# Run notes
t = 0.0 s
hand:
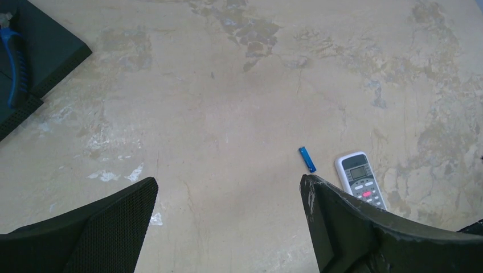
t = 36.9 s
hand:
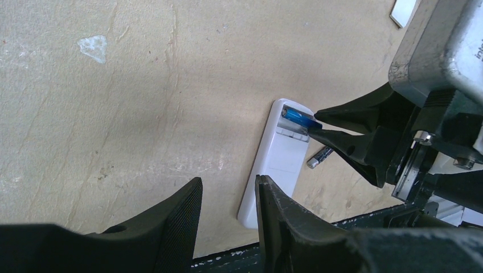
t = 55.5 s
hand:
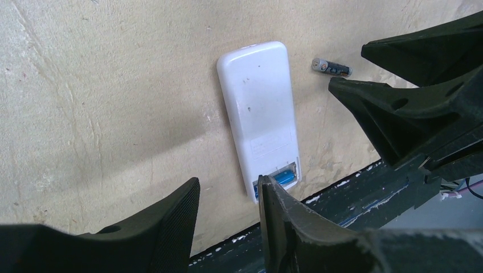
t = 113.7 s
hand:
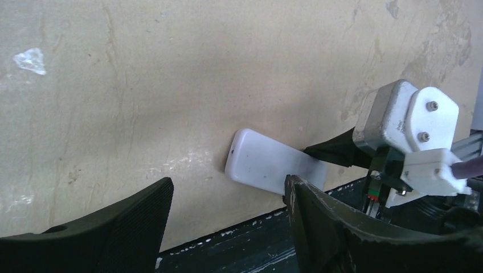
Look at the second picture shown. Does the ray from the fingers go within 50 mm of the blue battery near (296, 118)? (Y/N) N
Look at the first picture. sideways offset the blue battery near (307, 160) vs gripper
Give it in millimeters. Should be 106 mm right.
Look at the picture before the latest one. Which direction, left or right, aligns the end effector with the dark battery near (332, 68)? Should be right.
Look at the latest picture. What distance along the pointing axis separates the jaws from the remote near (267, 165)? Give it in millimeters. The remote near (267, 165): 71 mm.
